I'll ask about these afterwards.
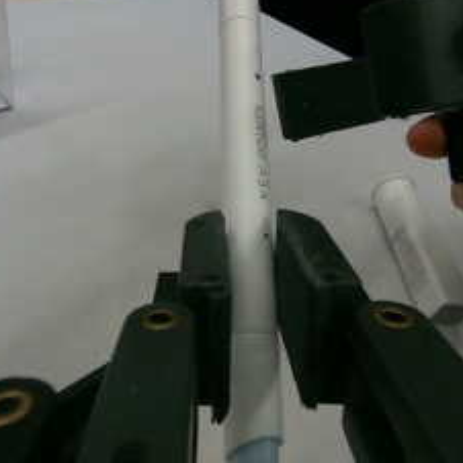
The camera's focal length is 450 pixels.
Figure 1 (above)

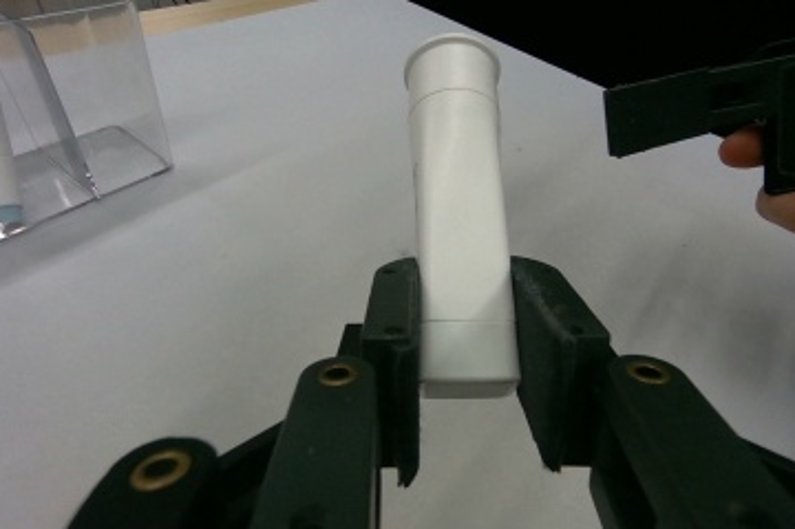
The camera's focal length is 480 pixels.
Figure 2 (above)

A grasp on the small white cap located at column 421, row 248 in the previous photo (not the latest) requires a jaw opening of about 2.4 centimeters.
